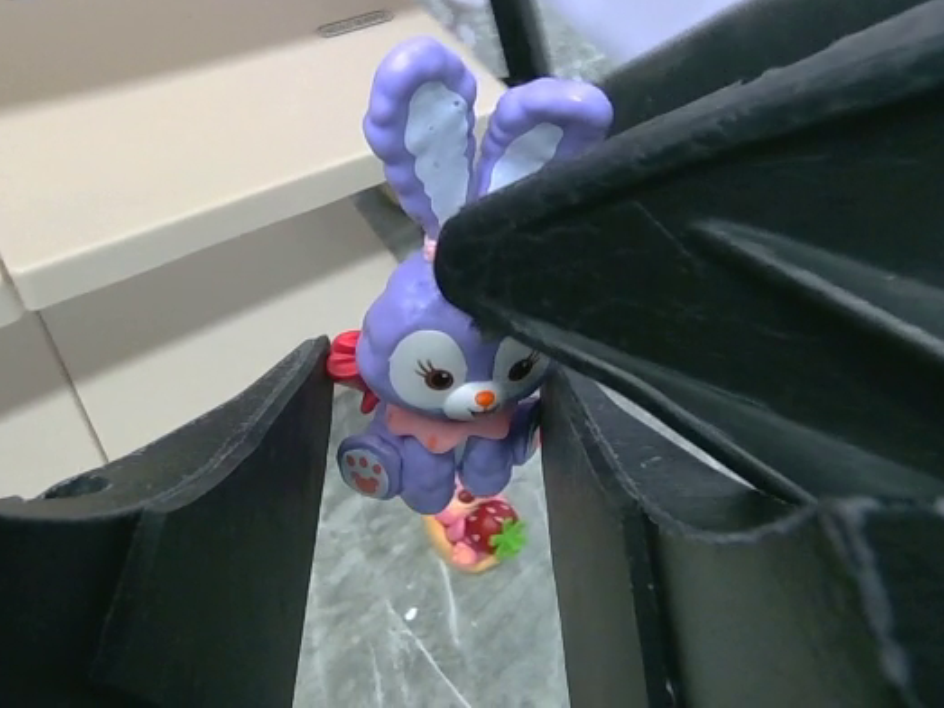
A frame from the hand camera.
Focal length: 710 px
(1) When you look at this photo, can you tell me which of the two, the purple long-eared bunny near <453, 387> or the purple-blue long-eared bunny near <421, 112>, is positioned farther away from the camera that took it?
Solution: purple long-eared bunny
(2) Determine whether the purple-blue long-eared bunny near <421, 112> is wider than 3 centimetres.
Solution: no
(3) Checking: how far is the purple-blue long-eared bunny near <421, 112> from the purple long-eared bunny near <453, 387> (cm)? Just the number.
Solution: 4.6
